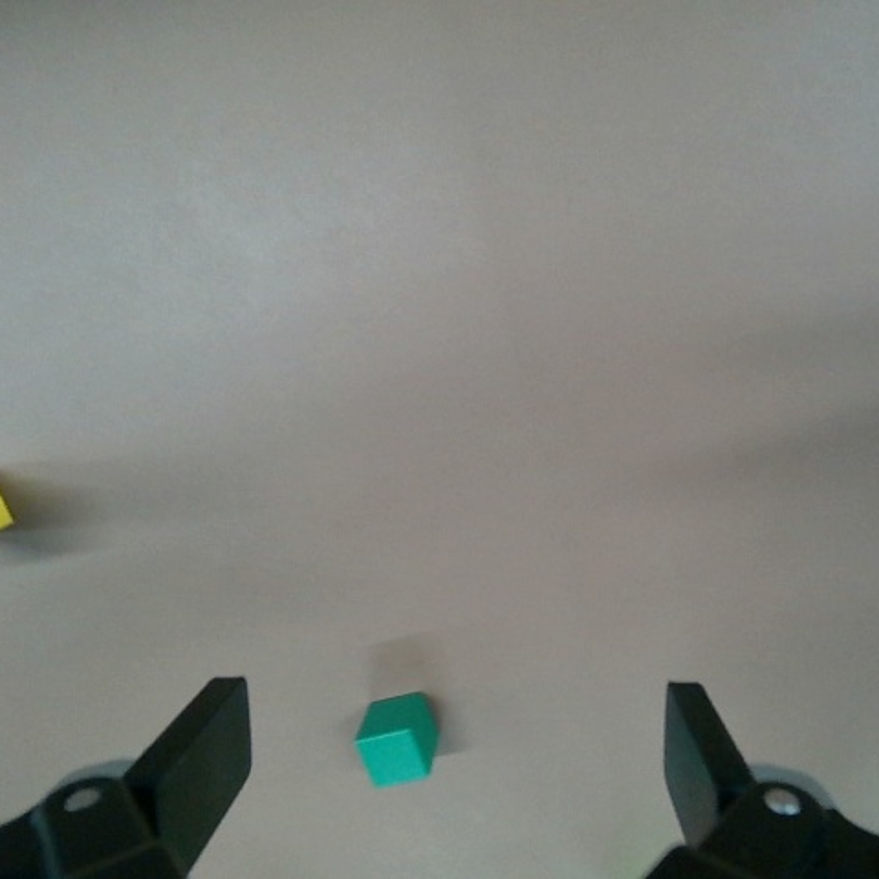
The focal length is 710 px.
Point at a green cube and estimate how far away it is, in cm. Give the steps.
Position in the image: (400, 731)
Edges: (388, 700), (406, 780)
Span in pixels = √((406 − 388)² + (780 − 700)²) = 82 px
True span ≈ 6.5 cm
Depth = focal length × true span / span in pixels = 710 × 6.5 / 82 = 56.3 cm
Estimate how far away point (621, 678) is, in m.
0.586
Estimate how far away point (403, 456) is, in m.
0.544
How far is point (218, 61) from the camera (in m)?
0.476
